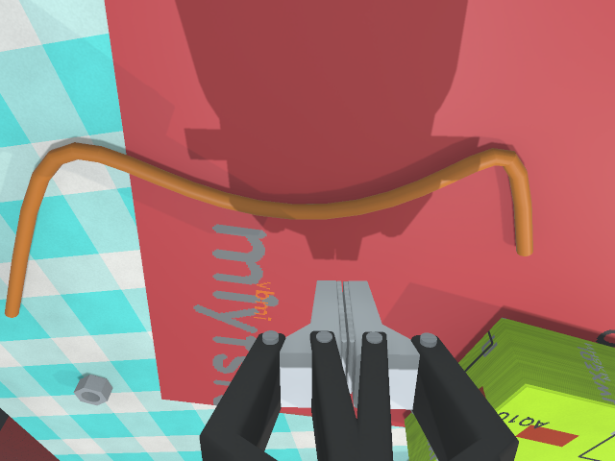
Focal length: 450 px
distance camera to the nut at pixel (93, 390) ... 24.5 centimeters
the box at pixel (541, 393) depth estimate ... 17.9 centimeters
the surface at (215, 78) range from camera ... 13.9 centimeters
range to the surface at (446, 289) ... 19.4 centimeters
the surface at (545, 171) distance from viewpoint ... 15.4 centimeters
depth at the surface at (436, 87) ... 13.8 centimeters
